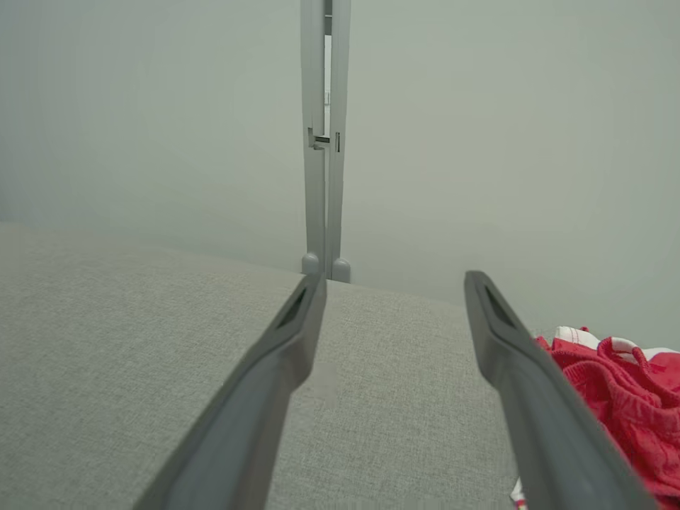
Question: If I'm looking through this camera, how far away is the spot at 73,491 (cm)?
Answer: Approx. 22.6 centimeters

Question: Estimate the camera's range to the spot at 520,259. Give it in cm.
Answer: Approx. 63.0 centimeters

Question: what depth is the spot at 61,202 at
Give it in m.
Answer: Approx. 0.964 meters

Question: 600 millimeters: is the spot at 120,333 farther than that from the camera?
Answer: No

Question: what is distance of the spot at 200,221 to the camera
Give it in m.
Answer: Approx. 0.841 meters

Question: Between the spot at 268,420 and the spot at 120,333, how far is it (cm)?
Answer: Approx. 33.7 centimeters

